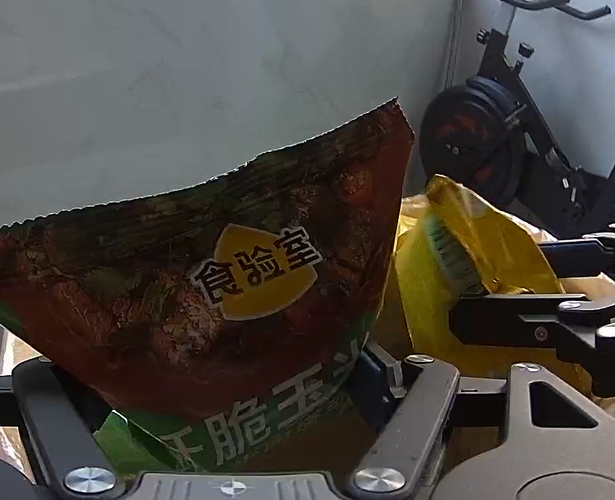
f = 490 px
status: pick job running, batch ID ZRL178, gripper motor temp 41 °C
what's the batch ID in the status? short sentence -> The batch ID is ZRL178.
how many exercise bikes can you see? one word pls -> One
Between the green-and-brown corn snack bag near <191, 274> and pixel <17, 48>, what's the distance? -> 1.22 m
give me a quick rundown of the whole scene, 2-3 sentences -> A dark reddish-brown and green snack bag with Chinese lettering is up close, right by the gripper's grey and black jaws. A yellow package sits behind it to the right. In the background there's a pale wall and a dark exercise bike.
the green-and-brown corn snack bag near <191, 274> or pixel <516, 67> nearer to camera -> the green-and-brown corn snack bag near <191, 274>
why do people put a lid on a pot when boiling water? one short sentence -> A lid traps heat so the water boils faster.
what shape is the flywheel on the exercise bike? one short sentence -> The flywheel is round.
